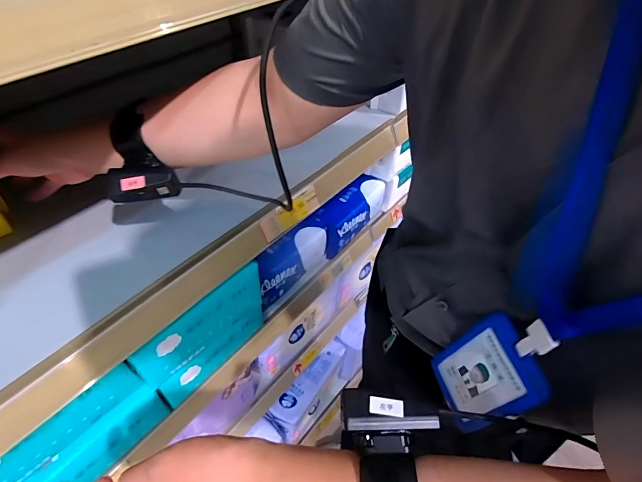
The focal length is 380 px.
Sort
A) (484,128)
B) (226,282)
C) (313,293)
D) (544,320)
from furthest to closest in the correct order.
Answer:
(313,293), (226,282), (544,320), (484,128)

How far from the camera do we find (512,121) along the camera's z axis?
0.211 metres

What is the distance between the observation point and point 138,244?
0.478 m

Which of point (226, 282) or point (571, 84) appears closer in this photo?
point (571, 84)

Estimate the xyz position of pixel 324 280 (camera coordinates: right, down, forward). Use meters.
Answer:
(0.006, 0.085, 0.808)

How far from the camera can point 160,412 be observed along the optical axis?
0.549m

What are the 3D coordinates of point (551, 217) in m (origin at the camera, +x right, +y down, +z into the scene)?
(0.129, -0.013, 0.214)

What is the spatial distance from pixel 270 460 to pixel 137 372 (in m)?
0.309

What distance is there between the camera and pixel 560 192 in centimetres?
20.4

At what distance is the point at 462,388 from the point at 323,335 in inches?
28.87

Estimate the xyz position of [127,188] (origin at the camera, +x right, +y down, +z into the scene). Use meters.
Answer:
(-0.202, -0.054, 0.385)

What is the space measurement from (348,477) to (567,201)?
0.685 ft

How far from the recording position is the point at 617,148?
0.171 meters

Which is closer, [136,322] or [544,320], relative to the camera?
[544,320]

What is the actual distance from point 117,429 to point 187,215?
0.300 metres

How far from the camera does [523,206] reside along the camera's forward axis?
0.228 m

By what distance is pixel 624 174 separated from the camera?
17.4 cm

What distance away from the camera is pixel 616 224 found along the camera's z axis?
18.8cm

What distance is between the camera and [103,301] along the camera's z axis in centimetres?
42.4

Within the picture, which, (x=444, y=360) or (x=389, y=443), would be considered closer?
(x=389, y=443)

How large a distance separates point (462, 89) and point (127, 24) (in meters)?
0.223

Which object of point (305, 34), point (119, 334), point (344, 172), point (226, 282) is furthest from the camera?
point (344, 172)

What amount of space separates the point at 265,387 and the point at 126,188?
0.680 metres
